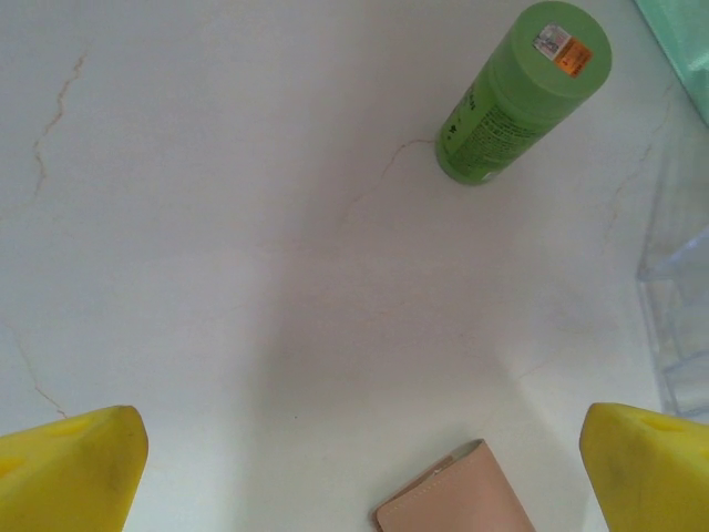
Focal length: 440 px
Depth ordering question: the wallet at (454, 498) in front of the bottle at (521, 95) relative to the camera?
Nope
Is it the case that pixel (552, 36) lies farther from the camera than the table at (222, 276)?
Nope
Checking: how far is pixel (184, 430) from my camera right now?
Roughly 23.9 centimetres
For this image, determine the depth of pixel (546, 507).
Roughly 25.8 centimetres
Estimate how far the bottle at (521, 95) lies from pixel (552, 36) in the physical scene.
Roughly 2.8 centimetres
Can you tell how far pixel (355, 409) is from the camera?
Roughly 25.3 centimetres
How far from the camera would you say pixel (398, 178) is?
Roughly 28.6 centimetres
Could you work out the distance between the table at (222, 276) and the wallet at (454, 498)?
Roughly 17.9 centimetres
